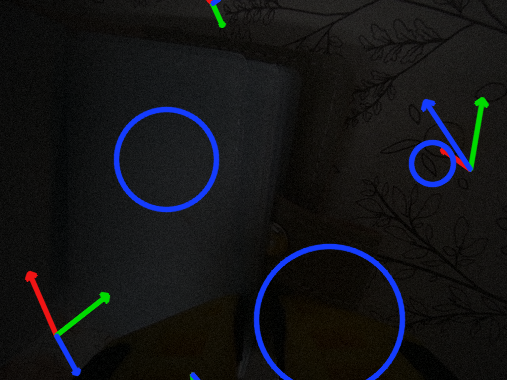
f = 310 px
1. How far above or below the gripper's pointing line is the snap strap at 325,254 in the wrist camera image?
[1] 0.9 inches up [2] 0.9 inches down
[1] 0.9 inches up
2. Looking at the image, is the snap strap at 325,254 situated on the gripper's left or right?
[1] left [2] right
[2] right
